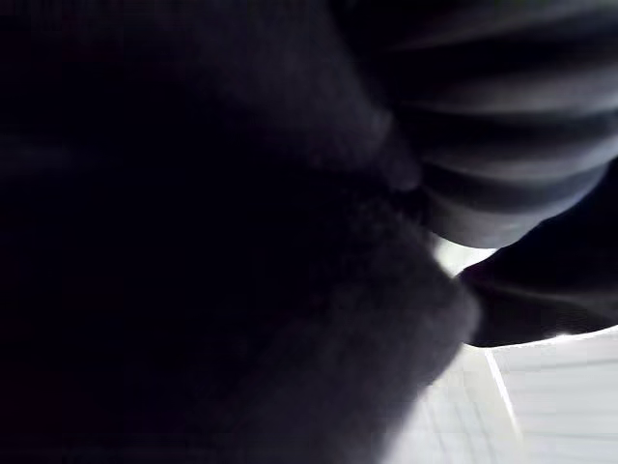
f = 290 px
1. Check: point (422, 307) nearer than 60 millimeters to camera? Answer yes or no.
no
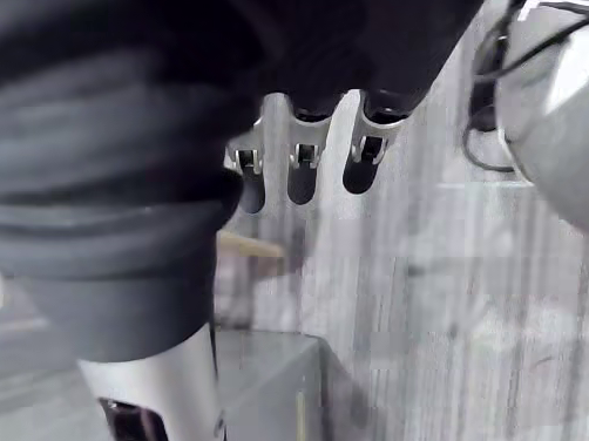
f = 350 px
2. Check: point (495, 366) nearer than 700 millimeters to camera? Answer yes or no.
yes
